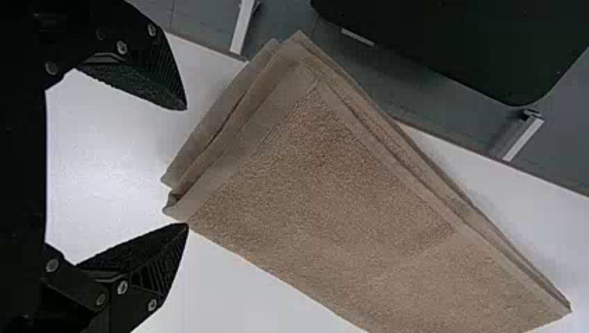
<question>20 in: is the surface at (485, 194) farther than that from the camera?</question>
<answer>no</answer>
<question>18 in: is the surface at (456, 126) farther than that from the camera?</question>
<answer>yes</answer>
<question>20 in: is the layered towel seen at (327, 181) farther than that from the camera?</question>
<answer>no</answer>
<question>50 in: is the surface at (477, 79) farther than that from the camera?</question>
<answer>no</answer>
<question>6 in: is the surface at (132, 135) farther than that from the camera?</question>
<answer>yes</answer>
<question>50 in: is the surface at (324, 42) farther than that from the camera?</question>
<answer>no</answer>
